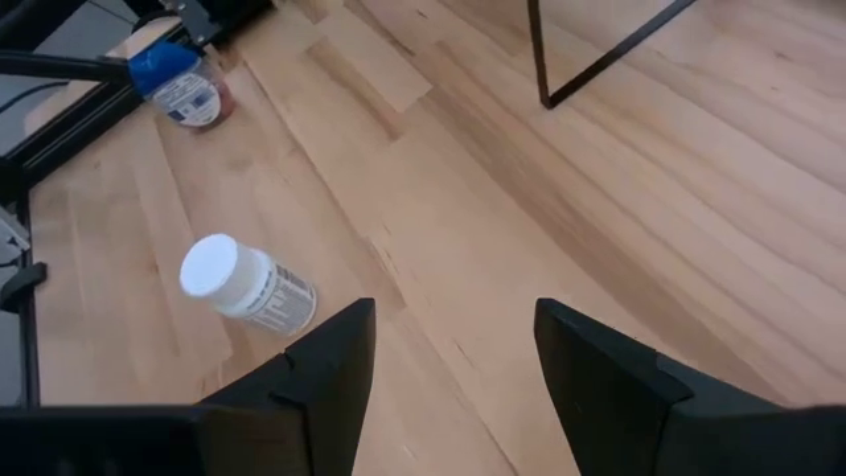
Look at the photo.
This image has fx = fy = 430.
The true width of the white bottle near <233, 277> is 0.046 m.
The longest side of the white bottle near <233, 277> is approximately 0.098 m.
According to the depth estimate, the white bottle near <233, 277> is 0.265 m from the camera.
